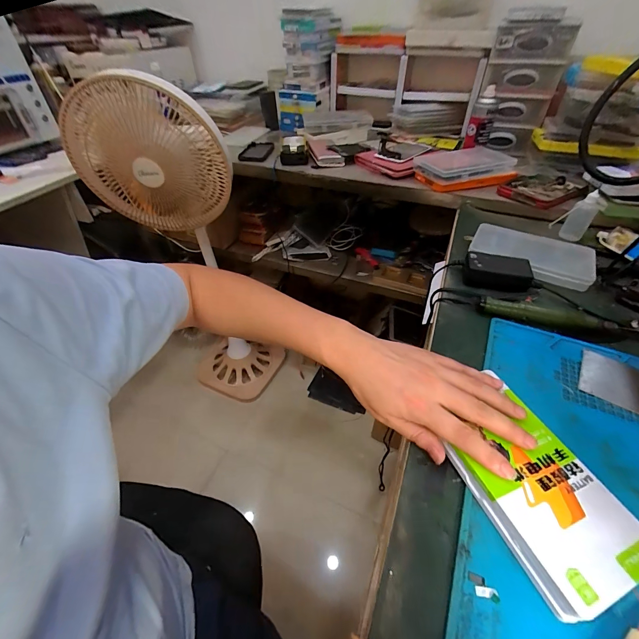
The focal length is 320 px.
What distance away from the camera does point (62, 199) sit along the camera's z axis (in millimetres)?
867

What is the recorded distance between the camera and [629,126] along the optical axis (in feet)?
2.043

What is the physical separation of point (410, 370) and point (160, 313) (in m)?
0.255

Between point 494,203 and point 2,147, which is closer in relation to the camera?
point 494,203

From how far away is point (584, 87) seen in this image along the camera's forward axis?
62.8cm

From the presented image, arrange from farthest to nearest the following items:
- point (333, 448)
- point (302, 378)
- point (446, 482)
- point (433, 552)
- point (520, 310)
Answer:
1. point (302, 378)
2. point (333, 448)
3. point (520, 310)
4. point (446, 482)
5. point (433, 552)

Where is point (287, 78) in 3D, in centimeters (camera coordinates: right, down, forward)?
(-8.7, -65.9, 87.3)

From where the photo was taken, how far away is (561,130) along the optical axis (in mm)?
672

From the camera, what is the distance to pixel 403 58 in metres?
0.797

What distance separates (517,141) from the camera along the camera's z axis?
2.549 ft

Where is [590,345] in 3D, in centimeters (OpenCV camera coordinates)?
(32.9, 3.2, 38.8)

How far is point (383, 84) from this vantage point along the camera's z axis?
961 mm

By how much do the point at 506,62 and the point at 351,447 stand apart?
43.46 inches

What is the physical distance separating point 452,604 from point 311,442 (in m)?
0.919

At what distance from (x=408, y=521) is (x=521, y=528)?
0.081 metres

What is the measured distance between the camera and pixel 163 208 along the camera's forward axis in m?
0.744

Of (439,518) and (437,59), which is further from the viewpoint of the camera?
(437,59)

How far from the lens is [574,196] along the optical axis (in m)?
0.582

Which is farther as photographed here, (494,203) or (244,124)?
(244,124)

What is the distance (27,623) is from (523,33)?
1051mm

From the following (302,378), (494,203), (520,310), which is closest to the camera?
(520,310)

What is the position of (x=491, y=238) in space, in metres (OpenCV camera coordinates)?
(0.302, -0.142, 0.561)

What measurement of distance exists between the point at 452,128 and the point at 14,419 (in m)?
1.047
